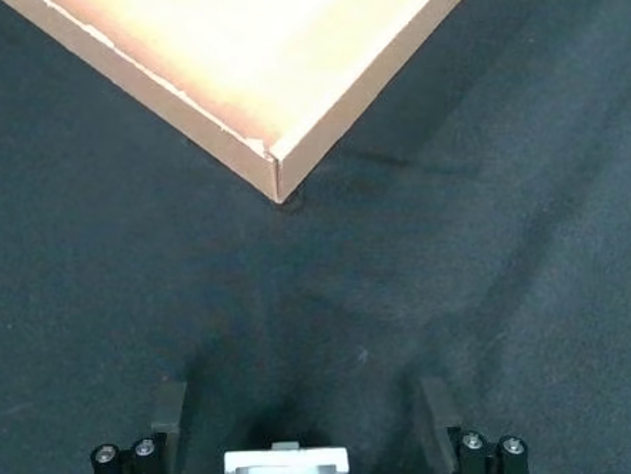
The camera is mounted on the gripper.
How far away from the viewer does the point at x=92, y=423 sit? (Unit: meters) 0.199 m from the camera.
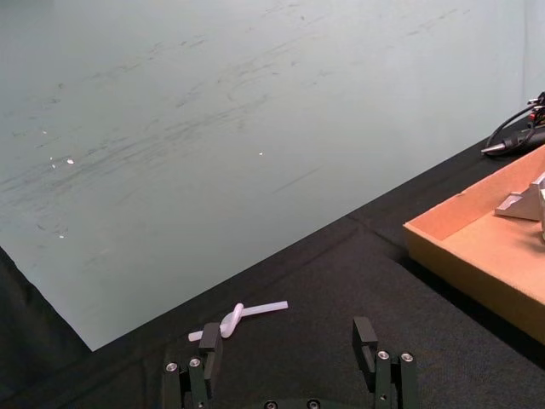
How far away from the viewer does the point at x=35, y=348 sit? (Unit: meters) 0.517 m from the camera.
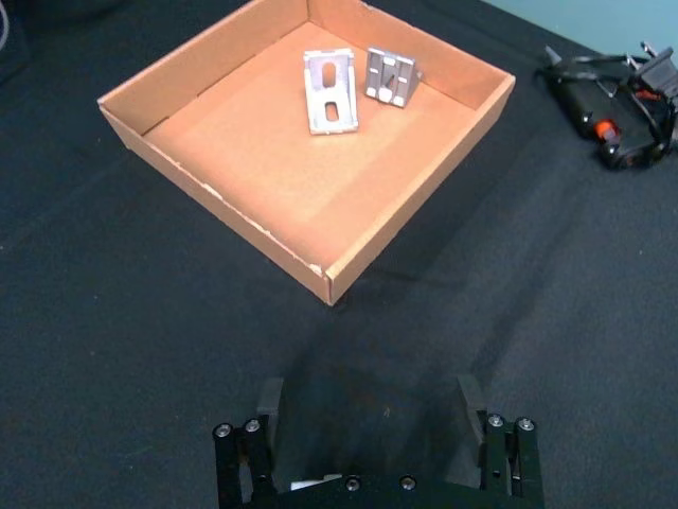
How far away from the viewer does the point at x=474, y=195 sit? (Unit: meters) 0.290 m from the camera.
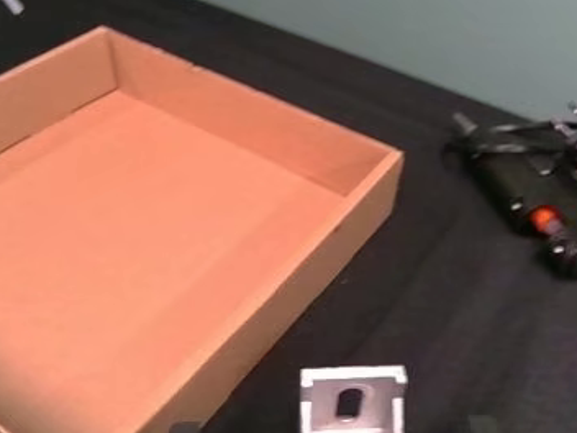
How far away from the viewer does the point at x=45, y=276 sit? (Unit: meters) 0.290 m from the camera.
